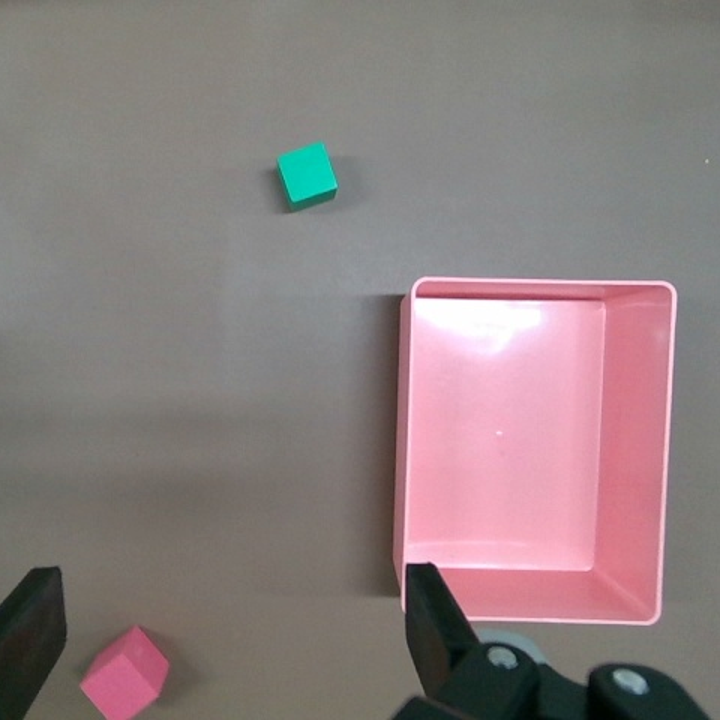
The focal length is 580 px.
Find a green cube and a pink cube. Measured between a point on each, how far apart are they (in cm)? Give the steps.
Green cube: pixel (308, 179), depth ≈ 57.7 cm
Pink cube: pixel (125, 678), depth ≈ 59.8 cm
Difference across the image ≈ 54.5 cm
Depth difference = 59.8 - 57.7 = 2.1 cm
Straight-line distance = √(difference across the image² + depth difference²) = √(54.5² + 2.1²) = 54.5 cm
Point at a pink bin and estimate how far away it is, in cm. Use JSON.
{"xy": [534, 416], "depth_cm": 62.6}
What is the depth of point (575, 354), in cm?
62.1
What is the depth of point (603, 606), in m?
0.563
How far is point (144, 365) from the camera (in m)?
0.640
